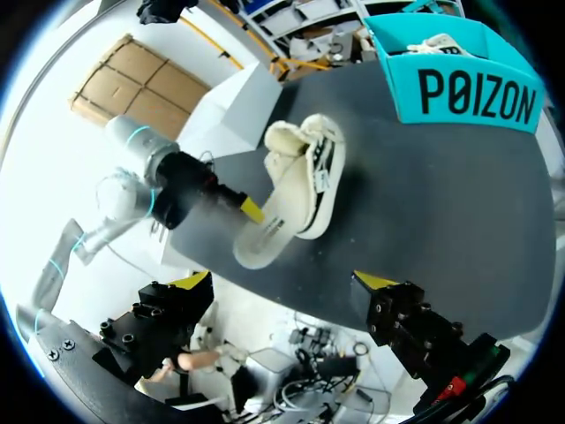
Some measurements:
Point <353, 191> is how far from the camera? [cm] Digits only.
31.4
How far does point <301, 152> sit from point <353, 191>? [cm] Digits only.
11.6
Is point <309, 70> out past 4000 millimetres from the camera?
Nope
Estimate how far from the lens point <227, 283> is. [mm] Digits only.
1443
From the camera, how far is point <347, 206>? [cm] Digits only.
31.2
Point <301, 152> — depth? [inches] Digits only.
12.8
